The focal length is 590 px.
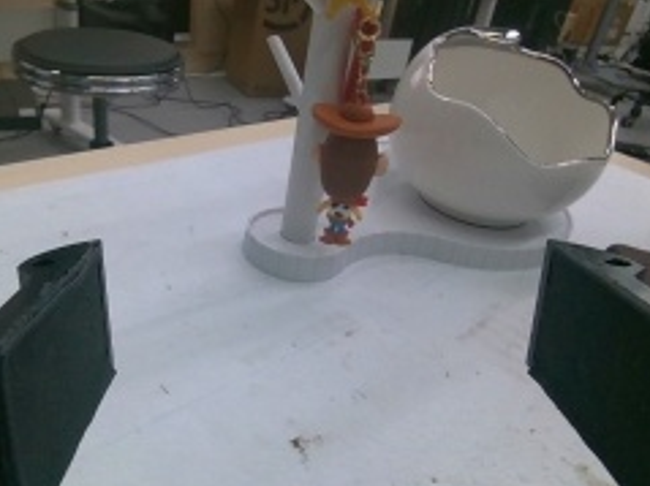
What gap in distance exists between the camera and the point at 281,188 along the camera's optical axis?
16.32 inches

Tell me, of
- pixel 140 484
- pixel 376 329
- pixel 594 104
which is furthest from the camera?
pixel 594 104

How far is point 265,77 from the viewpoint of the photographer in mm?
2687

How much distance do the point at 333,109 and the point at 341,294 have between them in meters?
0.095

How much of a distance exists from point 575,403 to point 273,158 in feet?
1.248

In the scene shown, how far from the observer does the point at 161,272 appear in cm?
30.0

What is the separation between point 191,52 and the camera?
2.783 m

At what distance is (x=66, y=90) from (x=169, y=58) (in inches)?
8.14

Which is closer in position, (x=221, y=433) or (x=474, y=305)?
(x=221, y=433)

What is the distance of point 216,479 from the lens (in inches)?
7.85

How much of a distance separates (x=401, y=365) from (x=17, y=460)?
220mm

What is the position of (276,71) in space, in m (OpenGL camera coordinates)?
(-0.227, 0.772, -2.699)

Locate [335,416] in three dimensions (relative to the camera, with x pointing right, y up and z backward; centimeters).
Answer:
(0.4, -7.0, -23.6)

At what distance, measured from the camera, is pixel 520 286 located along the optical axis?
35.5cm

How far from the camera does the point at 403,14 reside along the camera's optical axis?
259.2cm

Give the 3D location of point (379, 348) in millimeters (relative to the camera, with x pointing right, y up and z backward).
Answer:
(25, -50, -280)

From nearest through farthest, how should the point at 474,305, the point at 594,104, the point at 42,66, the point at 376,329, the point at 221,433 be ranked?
the point at 221,433 → the point at 376,329 → the point at 474,305 → the point at 594,104 → the point at 42,66

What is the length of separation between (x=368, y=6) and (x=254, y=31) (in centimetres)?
245.9

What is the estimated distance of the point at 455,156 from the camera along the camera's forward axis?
349 millimetres

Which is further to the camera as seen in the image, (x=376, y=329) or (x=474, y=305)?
(x=474, y=305)

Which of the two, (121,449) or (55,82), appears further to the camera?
(55,82)

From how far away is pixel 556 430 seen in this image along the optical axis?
25.5 cm

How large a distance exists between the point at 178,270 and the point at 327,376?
0.101m
